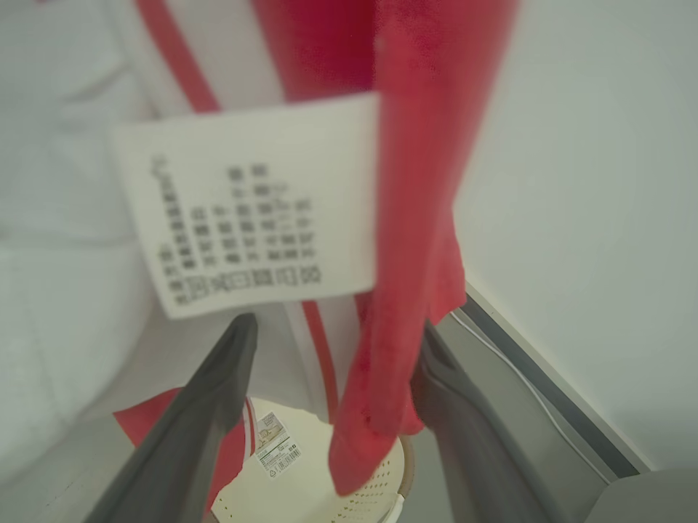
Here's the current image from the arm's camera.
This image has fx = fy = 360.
How far is the spot at pixel 619,247 from where the picture was taken, in centimeters? Reply in plain English.
Its depth is about 54.0 centimeters.

depth of the spot at pixel 651,90
(in centimeters) Reply in plain English.
46.5 centimeters, roughly.

What depth does the camera see the spot at pixel 530,240 at, in centimeters? Reply in plain English.
Maybe 64.4 centimeters.

What's the length of the vector from the spot at pixel 651,90 to the spot at pixel 531,171, in centimeters? Reply in plain English.
About 17.6 centimeters, straight-line.

